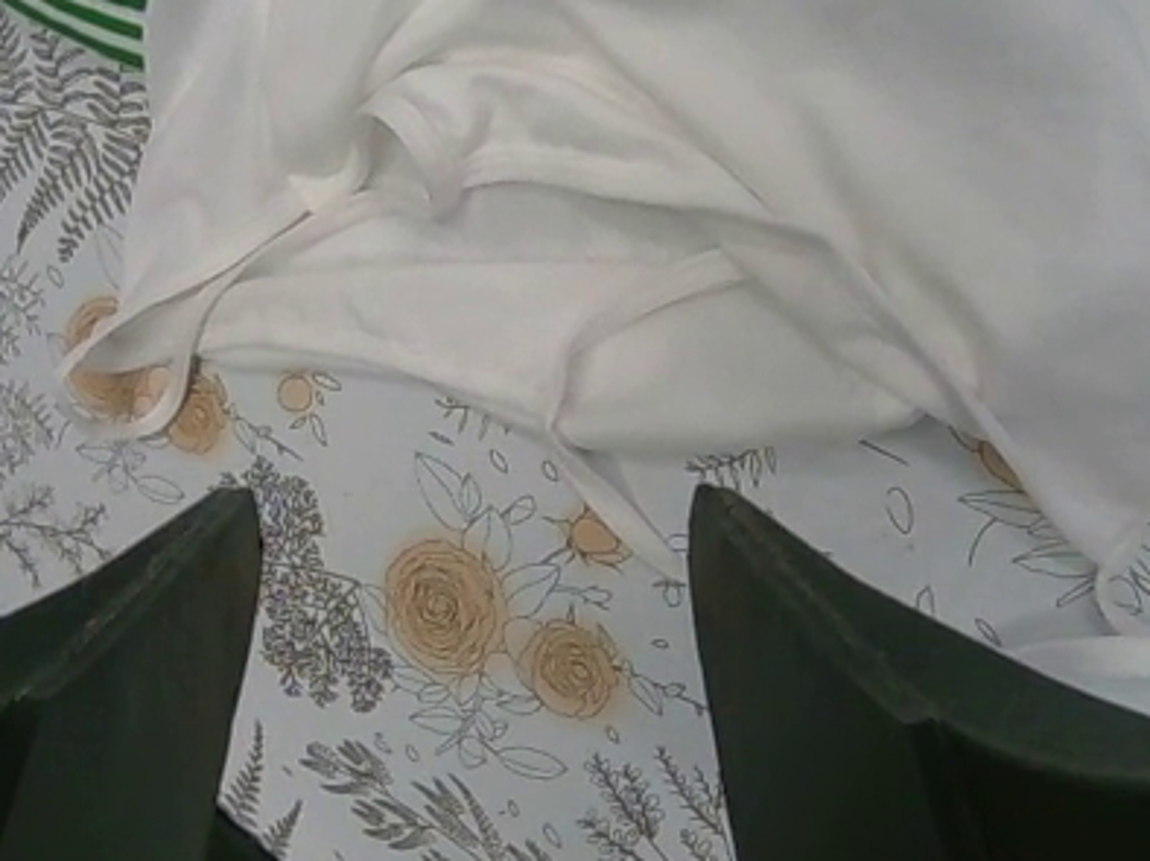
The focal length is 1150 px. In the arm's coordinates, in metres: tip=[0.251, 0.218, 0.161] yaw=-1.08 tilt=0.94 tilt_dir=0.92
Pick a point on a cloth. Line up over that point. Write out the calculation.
Cloth: pixel (745, 80)
Where the gripper would land: (757, 425)
Error right in the picture: about -0.002 m
Error up in the picture: about 0.077 m
Picture right, in the arm's axes = (cos(yaw), sin(yaw)) = (cos(-1.08), sin(-1.08)) = (0.471, -0.882)
Picture up, in the arm's axes = (-sin(yaw), cos(yaw)) = (0.882, 0.471)
Move = error right * picture right + error up * picture up = -0.002 * (0.471, -0.882) + 0.077 * (0.882, 0.471) = (0.067, 0.038) m
New position = tip + move = (0.251, 0.218) + (0.067, 0.038) = (0.318, 0.256) m
Length of the move = sqrt(0.067^2 + 0.038^2) = 0.077 m
Already lined up (within 0.02 m)? 0.077 >= 0.02, so no
